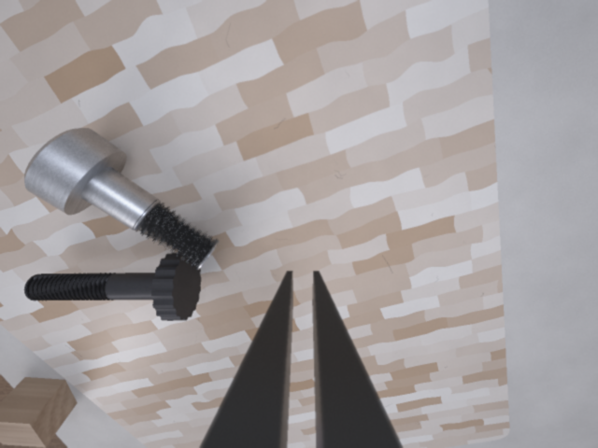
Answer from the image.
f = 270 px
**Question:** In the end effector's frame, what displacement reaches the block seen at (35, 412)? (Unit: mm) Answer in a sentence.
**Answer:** Using the gripper's own axes, the move from the fingertips to the block seen at (35, 412) is 205 mm left, 154 mm down and 26 mm forward.

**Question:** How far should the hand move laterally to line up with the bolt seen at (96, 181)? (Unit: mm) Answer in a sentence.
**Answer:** The side offset from the fingertips to the bolt seen at (96, 181) works out to 92 mm left.

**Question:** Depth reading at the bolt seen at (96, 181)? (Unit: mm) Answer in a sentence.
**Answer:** The depth at the bolt seen at (96, 181) is 123 mm.

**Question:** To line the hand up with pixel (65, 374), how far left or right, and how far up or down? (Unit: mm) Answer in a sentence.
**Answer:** To face pixel (65, 374) head-on, the hand should translate 198 mm left and 148 mm down.

